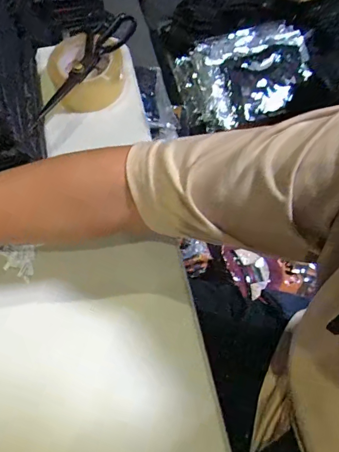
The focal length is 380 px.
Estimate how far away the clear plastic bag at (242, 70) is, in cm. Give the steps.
Edges: (178, 91), (309, 55)
Actual span: about 35.0 cm
Apparent span = sqrt((309 - 178)^2 + (91 - 55)^2) = 136 px
Distance from the camera = focal length * actual span / apparent span = 380 * 35.0 / 136 = 97.8 cm
